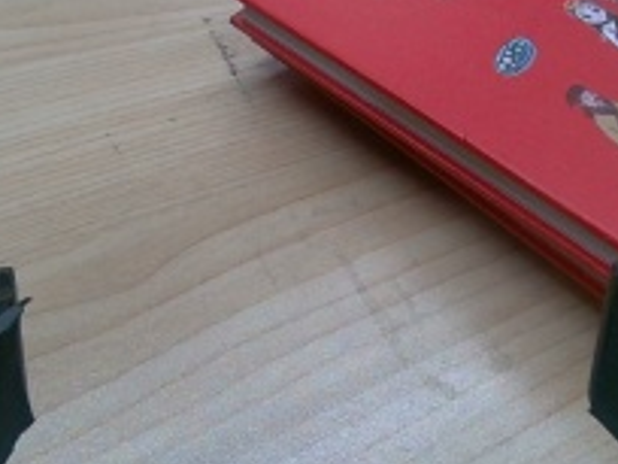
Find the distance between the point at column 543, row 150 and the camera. The point at column 543, row 150 sits about 15.1 cm away.
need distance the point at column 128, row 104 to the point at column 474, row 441 Roughly 13.1 cm in a straight line.
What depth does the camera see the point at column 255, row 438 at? About 13.9 cm from the camera.
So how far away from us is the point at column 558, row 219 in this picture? Depth: 14.6 cm.
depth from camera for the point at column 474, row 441 I'd say 14.3 cm.
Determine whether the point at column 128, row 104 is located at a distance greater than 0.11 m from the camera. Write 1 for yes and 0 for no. 1
